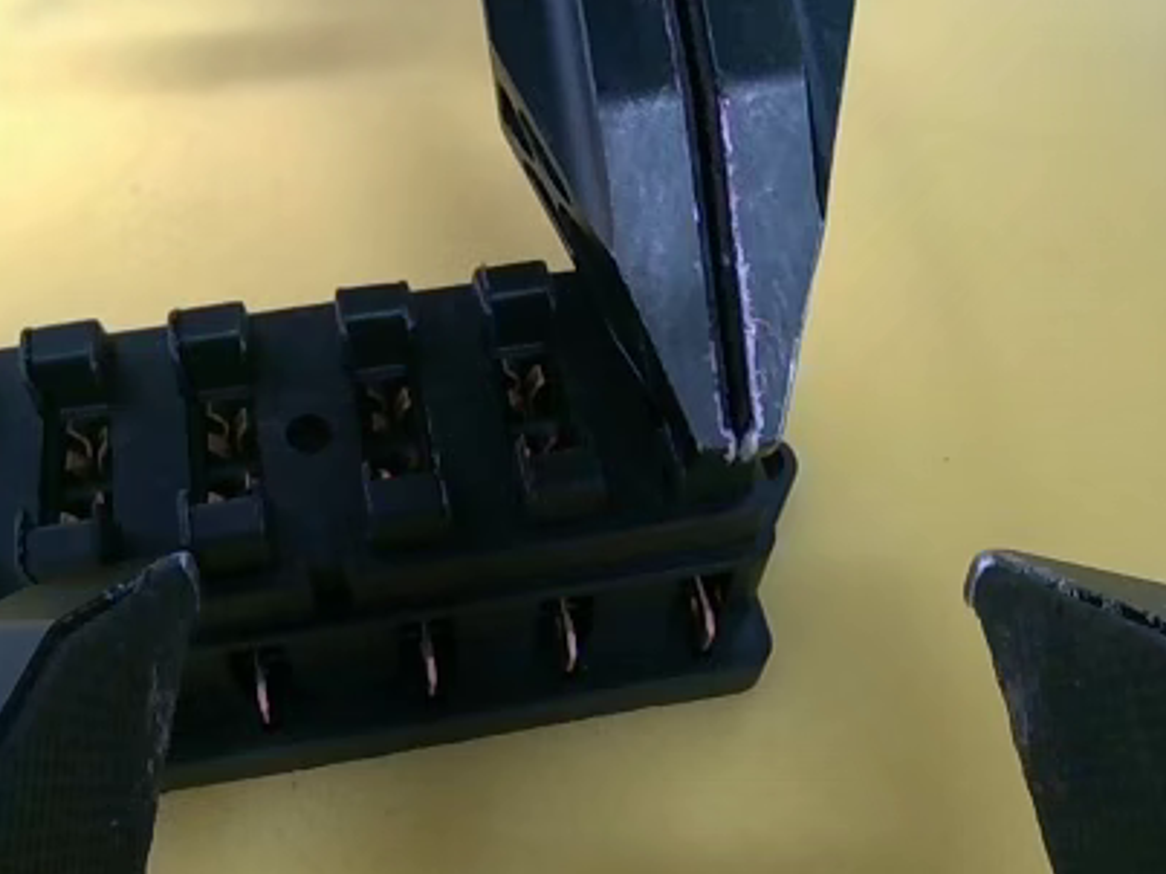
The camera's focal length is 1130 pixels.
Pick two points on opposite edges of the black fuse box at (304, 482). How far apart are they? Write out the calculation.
Real size ≈ 4.7 cm
Edge pixels: (282, 310), (340, 758)
Size in the image = √((340 − 282)² + (758 − 310)²) = 452 px
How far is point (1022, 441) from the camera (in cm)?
13.5
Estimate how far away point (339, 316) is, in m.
0.11
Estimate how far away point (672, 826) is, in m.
0.11
